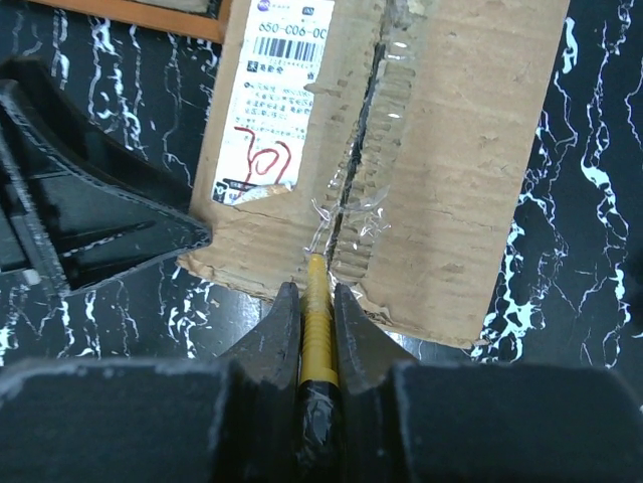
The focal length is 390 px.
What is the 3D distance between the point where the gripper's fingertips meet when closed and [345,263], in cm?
7.2

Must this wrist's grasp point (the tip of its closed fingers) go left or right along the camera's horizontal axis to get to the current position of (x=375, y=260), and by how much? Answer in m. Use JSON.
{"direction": "right", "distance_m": 0.029}

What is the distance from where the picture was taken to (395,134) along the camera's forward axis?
0.215 m

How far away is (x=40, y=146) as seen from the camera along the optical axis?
16.6cm

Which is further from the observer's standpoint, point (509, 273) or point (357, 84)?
point (509, 273)

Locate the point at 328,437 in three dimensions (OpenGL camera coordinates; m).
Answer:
(0.001, -0.039, -0.081)

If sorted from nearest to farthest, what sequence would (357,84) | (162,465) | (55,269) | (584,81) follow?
(162,465)
(55,269)
(357,84)
(584,81)

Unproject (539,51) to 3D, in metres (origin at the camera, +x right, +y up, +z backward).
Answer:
(0.114, 0.103, -0.208)

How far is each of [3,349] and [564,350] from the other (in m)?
0.644

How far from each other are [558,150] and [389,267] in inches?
10.79

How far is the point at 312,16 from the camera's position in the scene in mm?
222

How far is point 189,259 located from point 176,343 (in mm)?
249

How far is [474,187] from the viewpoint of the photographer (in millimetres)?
214

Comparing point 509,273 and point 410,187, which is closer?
point 410,187

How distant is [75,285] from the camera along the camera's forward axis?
0.658ft

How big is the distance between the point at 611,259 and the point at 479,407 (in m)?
0.436

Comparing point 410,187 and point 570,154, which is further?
point 570,154

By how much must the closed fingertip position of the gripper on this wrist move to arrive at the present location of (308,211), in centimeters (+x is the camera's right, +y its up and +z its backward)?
(-0.8, 3.9, -7.5)

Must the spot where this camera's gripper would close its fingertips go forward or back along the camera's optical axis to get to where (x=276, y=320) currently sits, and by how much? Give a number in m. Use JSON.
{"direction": "back", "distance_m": 0.043}

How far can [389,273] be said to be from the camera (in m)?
0.218

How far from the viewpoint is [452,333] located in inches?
8.58

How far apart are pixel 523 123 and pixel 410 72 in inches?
2.64

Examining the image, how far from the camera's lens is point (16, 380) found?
1.33 inches

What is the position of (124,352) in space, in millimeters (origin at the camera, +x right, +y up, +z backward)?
(-236, -125, -458)

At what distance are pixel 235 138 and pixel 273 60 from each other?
5.0 centimetres

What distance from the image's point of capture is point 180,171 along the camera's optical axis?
1.446 ft

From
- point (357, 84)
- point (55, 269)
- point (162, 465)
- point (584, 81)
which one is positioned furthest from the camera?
point (584, 81)
